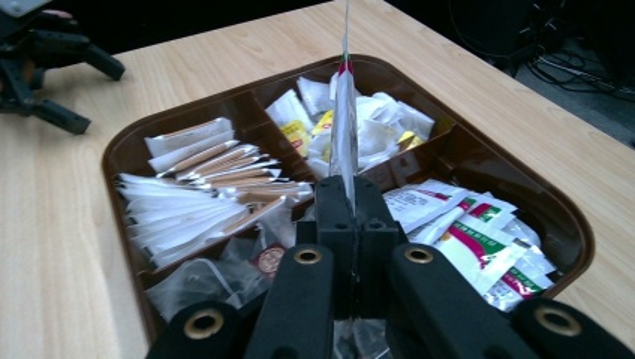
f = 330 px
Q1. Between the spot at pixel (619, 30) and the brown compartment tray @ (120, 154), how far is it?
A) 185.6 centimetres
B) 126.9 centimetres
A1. A

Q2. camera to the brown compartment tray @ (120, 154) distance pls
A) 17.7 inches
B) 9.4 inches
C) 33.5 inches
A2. B

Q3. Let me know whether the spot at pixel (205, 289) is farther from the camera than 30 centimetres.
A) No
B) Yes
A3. A

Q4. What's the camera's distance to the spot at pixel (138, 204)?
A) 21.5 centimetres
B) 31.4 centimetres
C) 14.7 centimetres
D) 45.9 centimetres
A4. A

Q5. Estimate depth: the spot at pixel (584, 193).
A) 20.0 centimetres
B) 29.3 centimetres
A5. B

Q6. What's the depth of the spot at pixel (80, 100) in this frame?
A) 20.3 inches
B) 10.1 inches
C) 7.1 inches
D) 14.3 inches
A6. D

